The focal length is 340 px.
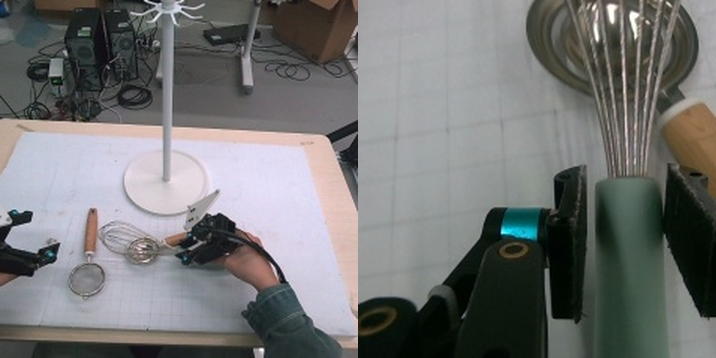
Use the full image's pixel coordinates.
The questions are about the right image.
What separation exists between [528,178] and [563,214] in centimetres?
7.1

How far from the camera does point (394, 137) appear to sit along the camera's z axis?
0.163 meters

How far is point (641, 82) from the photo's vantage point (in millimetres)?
106

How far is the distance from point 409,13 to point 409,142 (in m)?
0.074

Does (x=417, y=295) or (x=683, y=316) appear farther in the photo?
(x=417, y=295)

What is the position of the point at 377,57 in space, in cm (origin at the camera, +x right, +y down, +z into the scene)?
(-7.7, -6.0, 18.1)

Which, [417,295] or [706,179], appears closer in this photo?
[706,179]

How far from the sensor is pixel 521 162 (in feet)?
0.480

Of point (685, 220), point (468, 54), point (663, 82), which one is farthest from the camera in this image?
point (468, 54)

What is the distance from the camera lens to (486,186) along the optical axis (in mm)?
146

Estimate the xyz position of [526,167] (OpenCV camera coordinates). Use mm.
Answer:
(-4, -5, 145)

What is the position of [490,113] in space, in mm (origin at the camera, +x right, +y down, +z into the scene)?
(-20, -29, 157)

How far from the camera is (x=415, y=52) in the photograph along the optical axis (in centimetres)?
17.7

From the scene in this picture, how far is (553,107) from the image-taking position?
151 millimetres

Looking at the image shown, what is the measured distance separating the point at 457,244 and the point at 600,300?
0.073 meters

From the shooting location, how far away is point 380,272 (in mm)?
144

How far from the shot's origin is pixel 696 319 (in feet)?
0.368

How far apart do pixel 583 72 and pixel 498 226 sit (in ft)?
0.285

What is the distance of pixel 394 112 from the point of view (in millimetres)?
168

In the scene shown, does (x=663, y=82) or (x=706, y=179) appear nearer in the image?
(x=706, y=179)

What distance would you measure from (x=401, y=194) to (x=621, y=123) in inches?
3.94

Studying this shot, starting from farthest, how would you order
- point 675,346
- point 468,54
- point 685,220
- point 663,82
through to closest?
point 468,54 → point 663,82 → point 675,346 → point 685,220

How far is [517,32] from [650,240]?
5.03 inches
